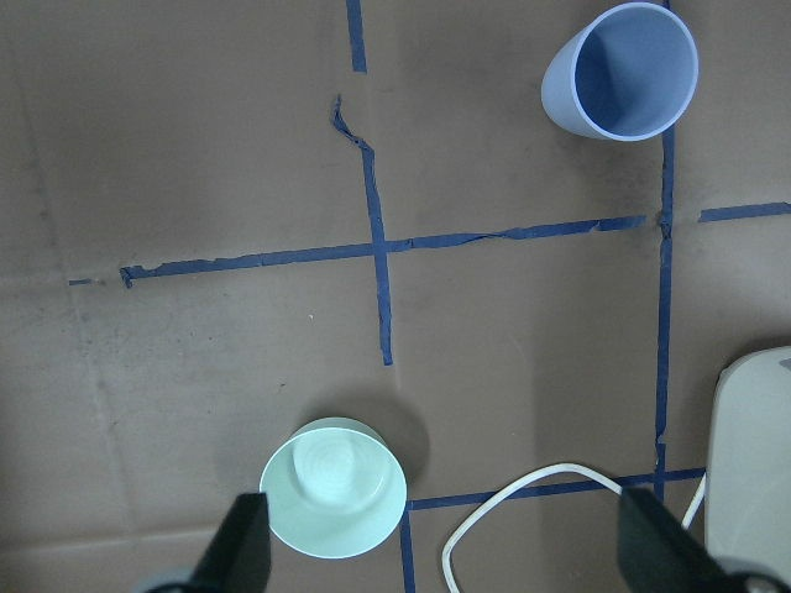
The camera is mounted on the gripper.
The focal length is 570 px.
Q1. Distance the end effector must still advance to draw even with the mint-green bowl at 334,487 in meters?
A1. 0.335 m or so.

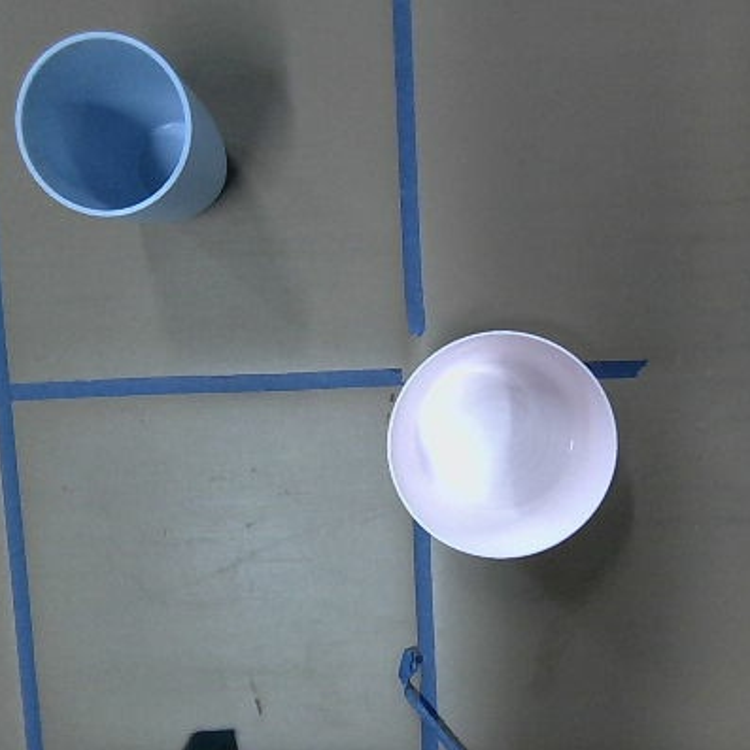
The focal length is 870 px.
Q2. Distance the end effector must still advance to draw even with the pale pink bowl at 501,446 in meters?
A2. 0.338 m or so.

